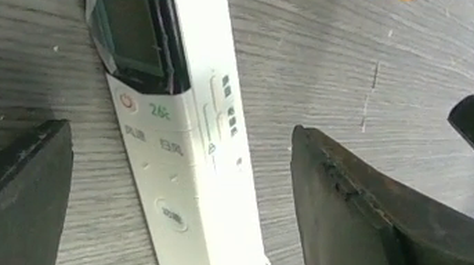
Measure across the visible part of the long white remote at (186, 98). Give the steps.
Physical size ≈ 3.3 cm
Endpoints: (115, 110), (239, 91)
Apparent size = sqrt((239 - 115)^2 + (110 - 91)^2) = 125 px
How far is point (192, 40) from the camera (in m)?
0.140
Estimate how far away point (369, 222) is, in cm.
8.6
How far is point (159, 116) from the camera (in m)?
0.151
